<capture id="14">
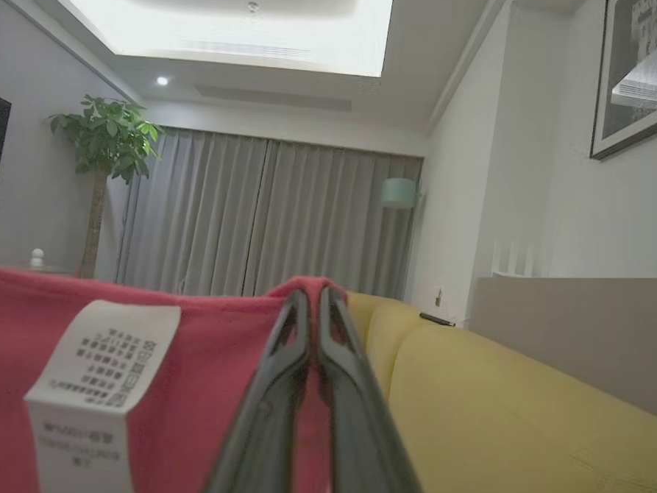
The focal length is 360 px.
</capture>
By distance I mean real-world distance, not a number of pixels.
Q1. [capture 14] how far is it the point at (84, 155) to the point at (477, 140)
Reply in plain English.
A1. The 3D distance between the point at (84, 155) and the point at (477, 140) comes to 2.97 metres.

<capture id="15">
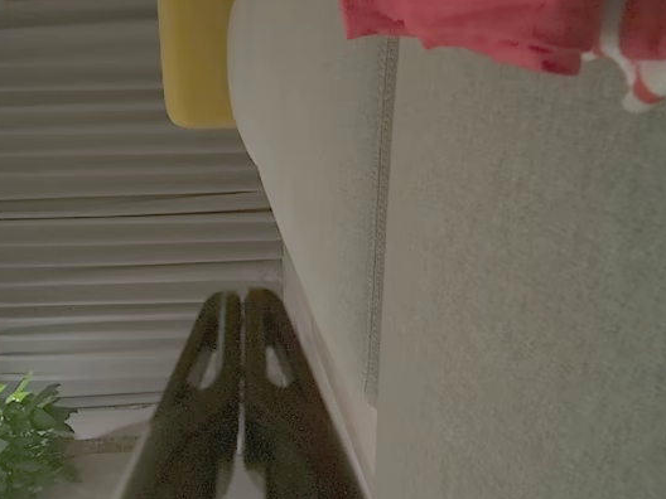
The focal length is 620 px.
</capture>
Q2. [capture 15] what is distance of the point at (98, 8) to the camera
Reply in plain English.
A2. The point at (98, 8) sits 3.29 metres from the camera.

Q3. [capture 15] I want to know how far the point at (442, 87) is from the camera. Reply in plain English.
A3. The z-distance from the camera to the point at (442, 87) is 0.29 metres.

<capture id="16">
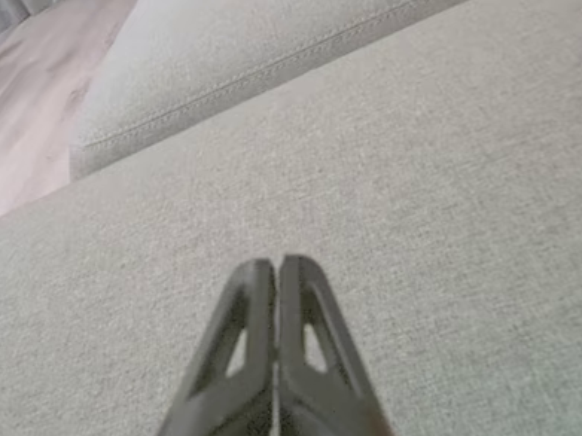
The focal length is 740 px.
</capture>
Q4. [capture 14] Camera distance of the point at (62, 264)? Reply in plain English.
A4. The z-distance from the camera to the point at (62, 264) is 2.91 metres.

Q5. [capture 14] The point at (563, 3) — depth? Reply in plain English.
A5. The camera is separated from the point at (563, 3) by 1.63 metres.

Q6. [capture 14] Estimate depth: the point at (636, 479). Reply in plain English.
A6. From where the picture was taken, the point at (636, 479) is about 0.34 metres away.

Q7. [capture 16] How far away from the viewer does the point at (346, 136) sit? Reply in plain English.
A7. The distance between the lens and the point at (346, 136) is 0.33 metres.

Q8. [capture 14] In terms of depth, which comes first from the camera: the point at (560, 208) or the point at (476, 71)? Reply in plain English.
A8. Between the point at (560, 208) and the point at (476, 71), the one that comes first in depth is the point at (560, 208).

